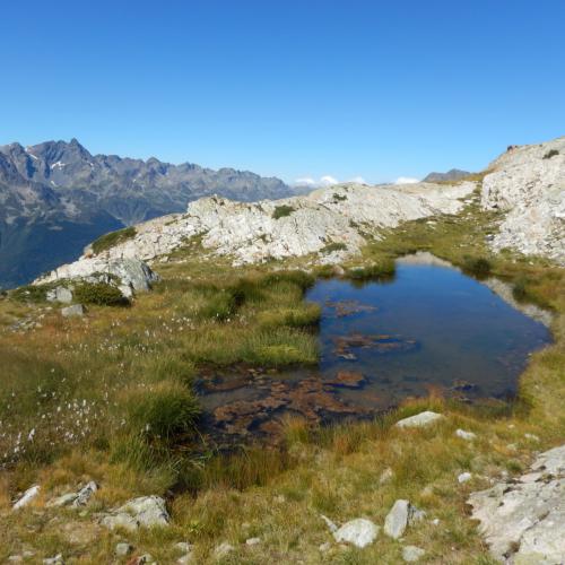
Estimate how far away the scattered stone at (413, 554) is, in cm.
661.3
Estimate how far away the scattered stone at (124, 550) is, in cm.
710.2
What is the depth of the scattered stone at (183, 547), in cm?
738.3
